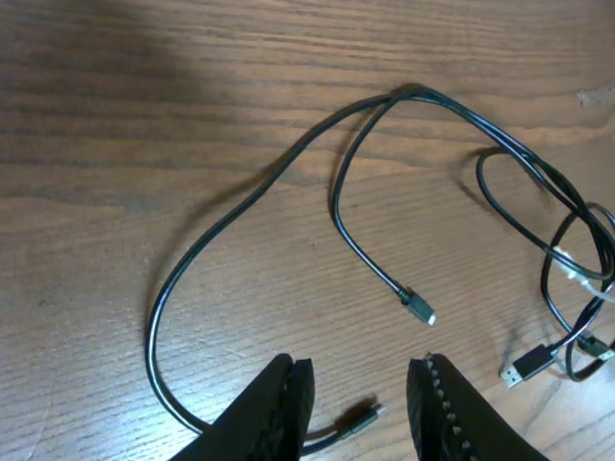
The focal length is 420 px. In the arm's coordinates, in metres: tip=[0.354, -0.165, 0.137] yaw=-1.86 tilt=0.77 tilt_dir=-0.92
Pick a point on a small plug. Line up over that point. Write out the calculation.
Small plug: at (540, 357)
Spot straight below the gripper: (223, 326)
Offset right in the picture ≈ 0.227 m
Offset up in the picture ≈ -0.030 m
Picture right, in the arm's axes = (cos(yaw), sin(yaw)) = (cos(-1.86), sin(-1.86)) = (-0.285, -0.958)
Picture up, in the arm's axes = (-sin(yaw), cos(yaw)) = (0.958, -0.285)
Move = offset right · picture right + offset up · picture up = 0.227 · (-0.285, -0.958) + (-0.030) · (0.958, -0.285) = (-0.093, -0.209) m
New position = tip + move = (0.354, -0.165) + (-0.093, -0.209) = (0.261, -0.374) m
Length of the move = √((-0.093)² + (-0.209)²) = 0.229 m
Lined up to begin with (within 0.02 m)? 0.229 ≥ 0.02, so no
